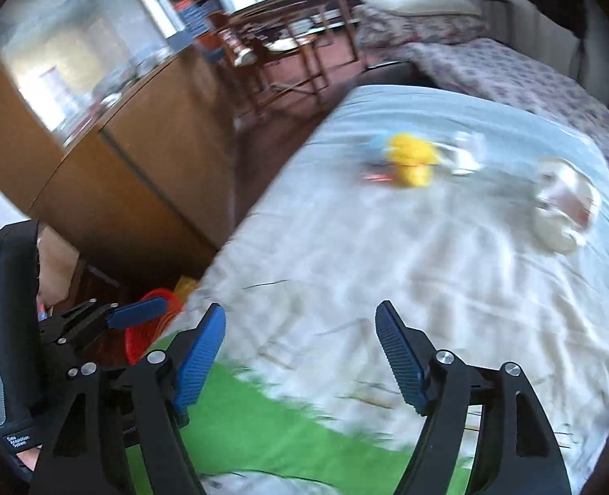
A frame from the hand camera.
How much greater is the camera distance to the spot at pixel (229, 144) than to the spot at pixel (434, 69) in m? Answer in a sentence.
The gap is 0.495 metres.
Need to know the nearer one: the spot at pixel (358, 197) or the spot at pixel (249, 358). Answer in a sentence.
The spot at pixel (249, 358) is in front.
Is the spot at pixel (165, 157) less than 0.3 metres from the camera? Return a boolean.
False
closer to camera: the spot at pixel (389, 219) or the spot at pixel (104, 269)? Tell me briefly.
The spot at pixel (389, 219).
Can you estimate how far the spot at pixel (229, 144) is from the spot at pixel (389, 219) in m? Tell me briefly.
Around 1.246 metres, point to point.
